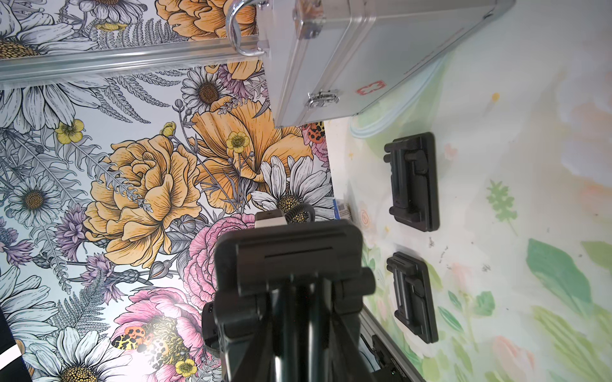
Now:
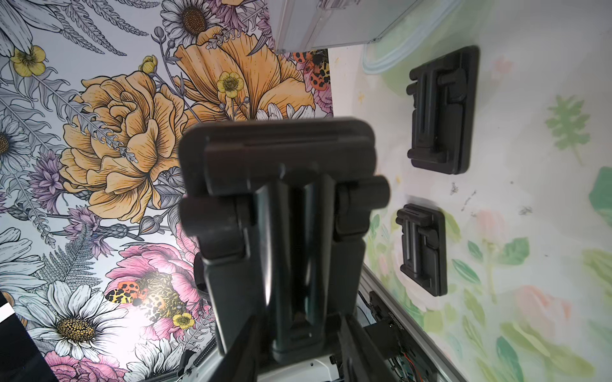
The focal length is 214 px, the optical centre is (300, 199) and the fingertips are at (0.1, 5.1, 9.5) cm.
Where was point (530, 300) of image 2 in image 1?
[503, 350]
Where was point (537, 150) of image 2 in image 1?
[484, 219]
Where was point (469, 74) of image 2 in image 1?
[428, 154]
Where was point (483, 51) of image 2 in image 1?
[436, 137]
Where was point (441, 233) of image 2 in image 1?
[425, 282]
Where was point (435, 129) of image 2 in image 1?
[408, 193]
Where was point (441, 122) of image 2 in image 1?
[412, 188]
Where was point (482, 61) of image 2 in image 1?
[437, 145]
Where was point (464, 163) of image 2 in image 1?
[434, 223]
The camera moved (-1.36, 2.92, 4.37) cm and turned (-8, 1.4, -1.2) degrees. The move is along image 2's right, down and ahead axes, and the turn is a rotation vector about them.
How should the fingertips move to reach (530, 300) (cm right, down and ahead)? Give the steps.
In image 1: (503, 350)
Lens distortion: small
With the camera's turn undone = (503, 350) rotated by (8, -1.4, 1.2) degrees = (475, 310)
Shift in x = 475 - 530 = -55 px
Pixels from centre = 475 - 300 = 175 px
Depth = (focal length * move right - pixels from centre * move ahead) / shift = (214 * (-1.36) - 175 * 4.37) / (-55) = (-291.04 - 764.75) / (-55) = -1055.79 / (-55) = 19.2 cm
Right of the camera ≈ 20.7 cm
Down from the camera ≈ 8.5 cm
Offset = (right, down, depth) - fingertips = (20.7, 8.5, 19.2) - (0.1, 5.1, 9.5) = (20.6, 3.4, 9.7) cm
If I closed now, would that point be between the fingertips? no
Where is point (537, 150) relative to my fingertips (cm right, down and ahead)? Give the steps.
In image 1: (484, 219)
Lens distortion: small
With the camera's turn undone = (484, 219) rotated by (8, -1.4, 1.2) degrees = (474, 193)
Shift in x = 474 - 537 = -63 px
Pixels from centre = 474 - 300 = 174 px
Depth = (focal length * move right - pixels from centre * move ahead) / shift = (214 * (-1.36) - 174 * 4.37) / (-63) = (-291.04 - 760.38) / (-63) = -1051.42 / (-63) = 16.7 cm
Right of the camera ≈ 18.5 cm
Down from the camera ≈ -3.6 cm
Offset = (right, down, depth) - fingertips = (18.5, -3.6, 16.7) - (0.1, 5.1, 9.5) = (18.4, -8.7, 7.2) cm
If I closed now, would that point be between the fingertips? no
